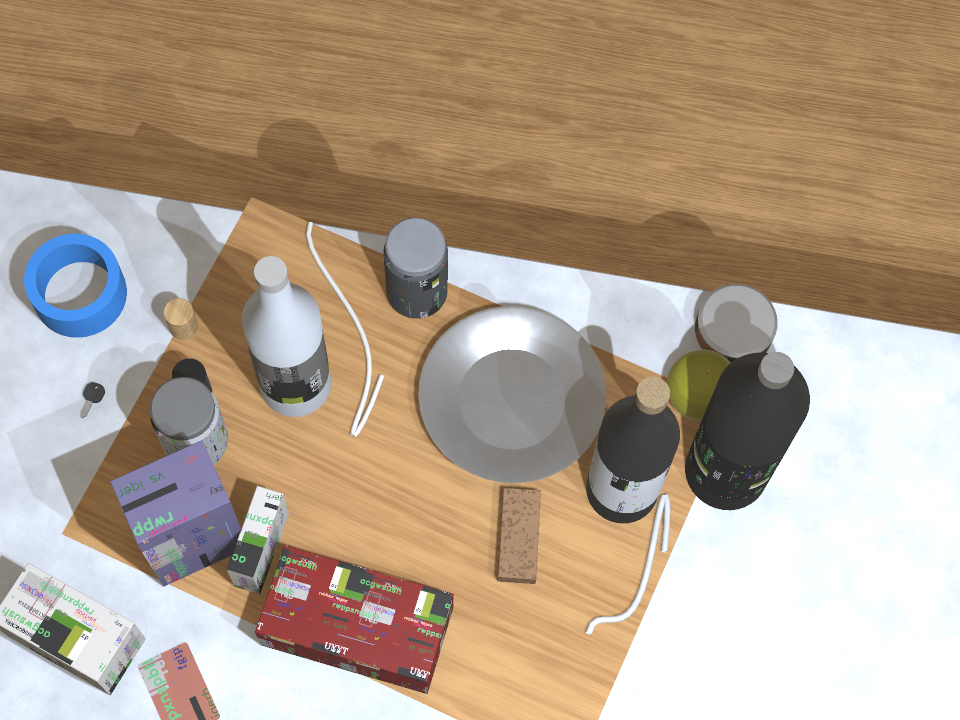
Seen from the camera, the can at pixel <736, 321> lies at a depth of 1.9 m.
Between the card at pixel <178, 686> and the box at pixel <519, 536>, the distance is 0.4 m.
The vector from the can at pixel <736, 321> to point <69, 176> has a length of 1.2 m.
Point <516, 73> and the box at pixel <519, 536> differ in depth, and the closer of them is the box at pixel <519, 536>.
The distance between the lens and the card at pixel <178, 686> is 1.8 m.
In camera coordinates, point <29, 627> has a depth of 1.8 m.
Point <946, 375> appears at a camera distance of 2.0 m.
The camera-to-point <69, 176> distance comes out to 2.7 m.
